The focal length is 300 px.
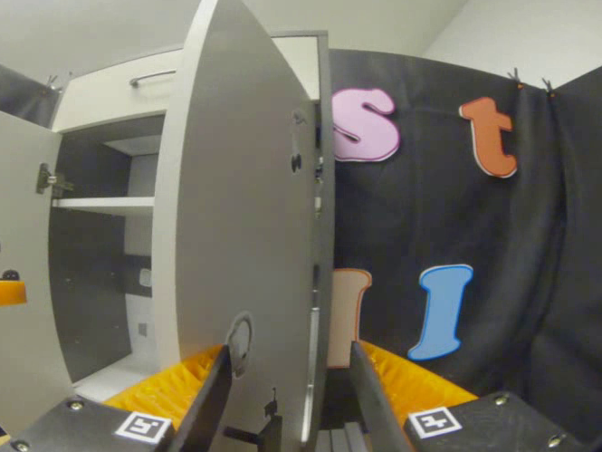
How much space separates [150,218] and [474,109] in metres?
0.92

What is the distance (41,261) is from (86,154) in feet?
0.88

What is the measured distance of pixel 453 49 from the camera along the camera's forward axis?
4.561ft

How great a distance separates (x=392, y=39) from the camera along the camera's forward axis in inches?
64.05

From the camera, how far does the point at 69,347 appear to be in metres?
0.41

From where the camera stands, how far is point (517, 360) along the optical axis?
645 mm

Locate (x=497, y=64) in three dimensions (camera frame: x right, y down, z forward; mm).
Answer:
(1031, -938, 1038)

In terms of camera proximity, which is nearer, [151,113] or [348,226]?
[151,113]

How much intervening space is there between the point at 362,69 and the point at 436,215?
49.6 cm

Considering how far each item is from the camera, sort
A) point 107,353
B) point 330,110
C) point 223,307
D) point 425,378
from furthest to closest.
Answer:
point 107,353 > point 330,110 > point 223,307 > point 425,378

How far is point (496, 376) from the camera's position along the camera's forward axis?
2.163 ft

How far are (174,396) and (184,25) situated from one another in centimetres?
214.7

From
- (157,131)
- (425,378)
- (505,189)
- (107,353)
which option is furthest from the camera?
(505,189)

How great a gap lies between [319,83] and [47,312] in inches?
25.04

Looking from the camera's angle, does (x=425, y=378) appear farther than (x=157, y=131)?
No

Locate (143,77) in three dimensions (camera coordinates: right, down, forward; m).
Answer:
(-0.252, -0.275, 0.367)

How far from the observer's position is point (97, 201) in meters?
0.40

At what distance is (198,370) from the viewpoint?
0.367 feet

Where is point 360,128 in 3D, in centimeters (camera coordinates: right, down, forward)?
(15.2, -27.7, 68.4)

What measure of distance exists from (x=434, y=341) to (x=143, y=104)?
2.946 feet

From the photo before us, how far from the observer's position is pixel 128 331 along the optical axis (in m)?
0.62

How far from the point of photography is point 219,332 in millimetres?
146

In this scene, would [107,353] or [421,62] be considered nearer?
[107,353]
